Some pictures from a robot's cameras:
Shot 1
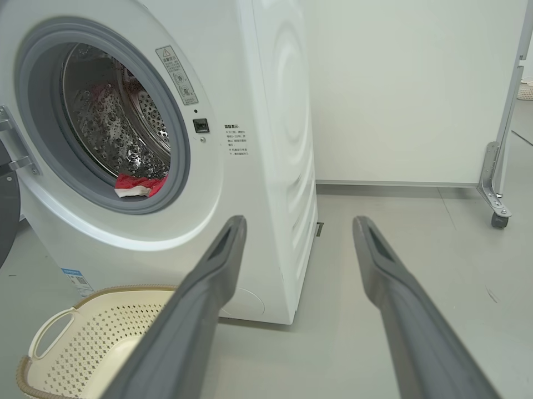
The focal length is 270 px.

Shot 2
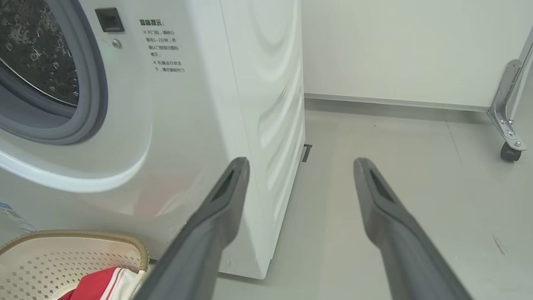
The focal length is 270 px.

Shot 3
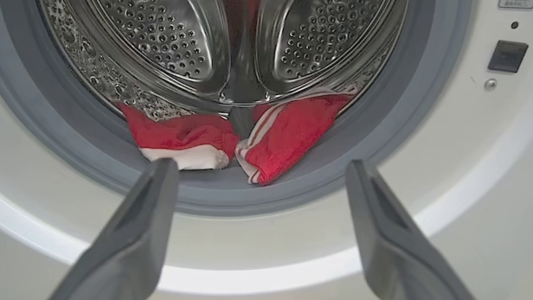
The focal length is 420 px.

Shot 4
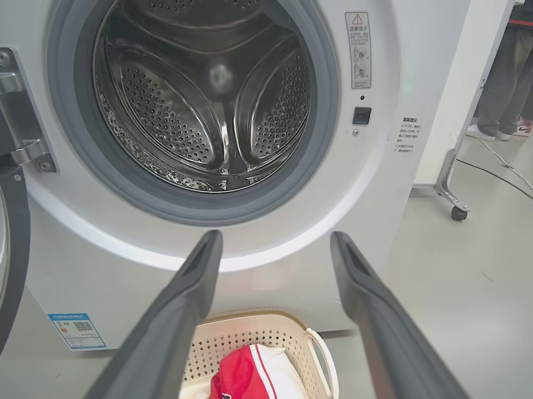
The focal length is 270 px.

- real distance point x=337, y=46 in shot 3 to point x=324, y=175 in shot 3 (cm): 34
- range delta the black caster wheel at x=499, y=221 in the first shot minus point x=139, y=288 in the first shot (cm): 18
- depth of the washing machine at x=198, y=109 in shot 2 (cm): 27
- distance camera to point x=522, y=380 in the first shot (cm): 41
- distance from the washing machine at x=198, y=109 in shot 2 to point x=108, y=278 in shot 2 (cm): 36
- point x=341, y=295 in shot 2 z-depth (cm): 45
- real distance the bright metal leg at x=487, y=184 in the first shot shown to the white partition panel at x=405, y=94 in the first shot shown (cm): 43
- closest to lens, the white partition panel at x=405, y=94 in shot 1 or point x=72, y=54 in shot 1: point x=72, y=54 in shot 1
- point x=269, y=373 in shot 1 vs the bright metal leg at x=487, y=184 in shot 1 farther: bright metal leg at x=487, y=184 in shot 1
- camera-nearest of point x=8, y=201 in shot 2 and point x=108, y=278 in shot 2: point x=108, y=278 in shot 2
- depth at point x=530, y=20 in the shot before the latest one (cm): 26
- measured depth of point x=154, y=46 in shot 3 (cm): 61
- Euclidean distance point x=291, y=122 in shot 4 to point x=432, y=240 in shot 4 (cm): 61
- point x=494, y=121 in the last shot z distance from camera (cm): 187
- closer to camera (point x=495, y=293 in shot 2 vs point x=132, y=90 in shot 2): point x=132, y=90 in shot 2
